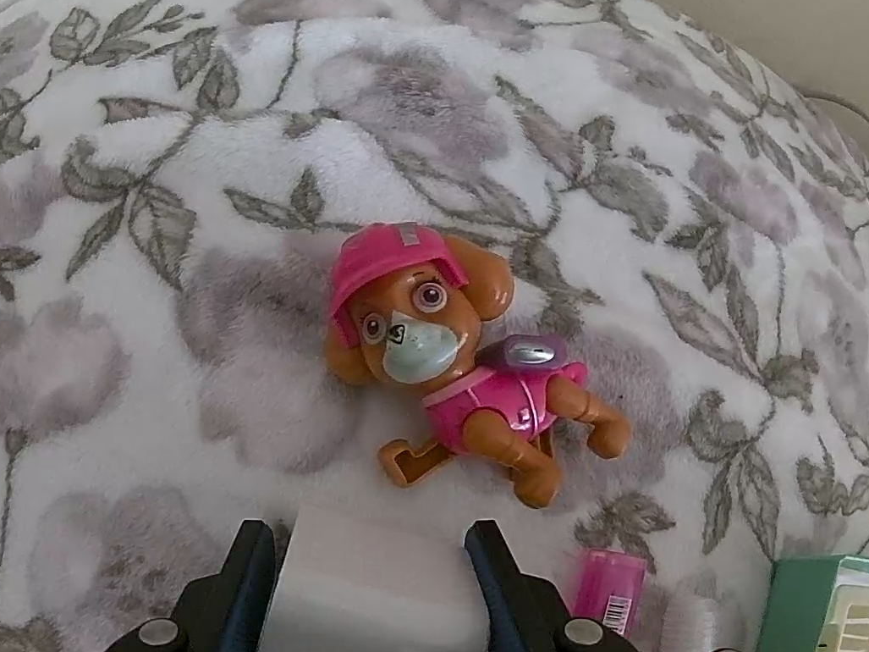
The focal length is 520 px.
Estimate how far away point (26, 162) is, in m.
0.135
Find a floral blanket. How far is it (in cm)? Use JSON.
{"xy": [16, 241], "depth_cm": 14.0}
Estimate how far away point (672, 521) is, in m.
0.139
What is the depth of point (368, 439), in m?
0.137
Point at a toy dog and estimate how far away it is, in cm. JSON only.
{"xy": [415, 295], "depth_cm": 11.3}
